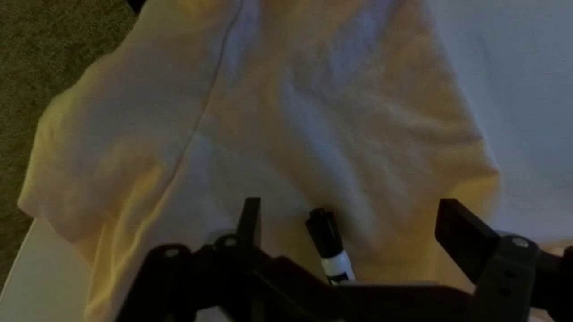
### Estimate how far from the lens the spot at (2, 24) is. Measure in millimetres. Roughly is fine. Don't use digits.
one thousand twenty-five millimetres

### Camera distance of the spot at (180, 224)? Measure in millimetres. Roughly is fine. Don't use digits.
two hundred eleven millimetres

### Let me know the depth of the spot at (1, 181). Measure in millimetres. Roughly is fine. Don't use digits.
one thousand one hundred thirty-four millimetres

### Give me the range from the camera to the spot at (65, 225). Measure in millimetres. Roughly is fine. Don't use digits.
two hundred eleven millimetres

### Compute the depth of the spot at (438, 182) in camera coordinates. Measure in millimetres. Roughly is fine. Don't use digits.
two hundred one millimetres

